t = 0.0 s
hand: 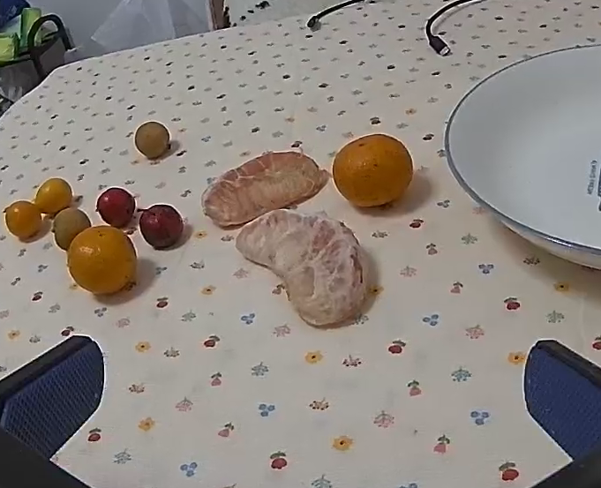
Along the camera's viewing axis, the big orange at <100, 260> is 35 cm out.
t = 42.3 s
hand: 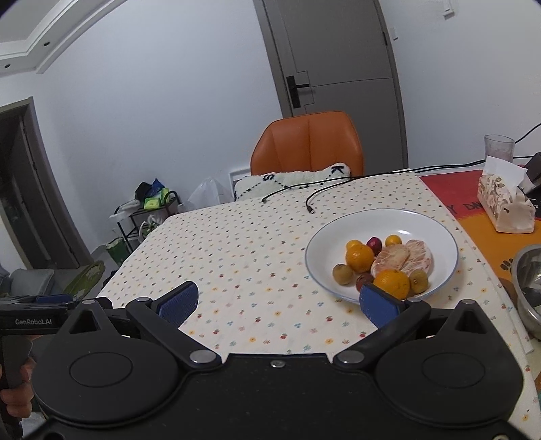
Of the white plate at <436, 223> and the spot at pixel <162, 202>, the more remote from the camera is the spot at pixel <162, 202>.
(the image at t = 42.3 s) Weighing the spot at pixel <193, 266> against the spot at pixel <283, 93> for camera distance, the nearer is the spot at pixel <193, 266>.
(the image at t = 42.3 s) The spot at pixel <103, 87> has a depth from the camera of 160 cm.
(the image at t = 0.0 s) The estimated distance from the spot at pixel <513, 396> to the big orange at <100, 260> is 22 cm.
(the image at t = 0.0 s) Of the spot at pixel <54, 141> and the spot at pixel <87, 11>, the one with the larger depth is the spot at pixel <87, 11>.
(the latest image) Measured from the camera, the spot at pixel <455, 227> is 35 cm away.
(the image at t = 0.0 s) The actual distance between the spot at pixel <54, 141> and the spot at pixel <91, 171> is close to 9 cm.
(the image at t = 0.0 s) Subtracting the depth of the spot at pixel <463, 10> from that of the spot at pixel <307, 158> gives -18 cm.
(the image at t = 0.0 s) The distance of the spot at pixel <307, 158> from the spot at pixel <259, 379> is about 16 cm.
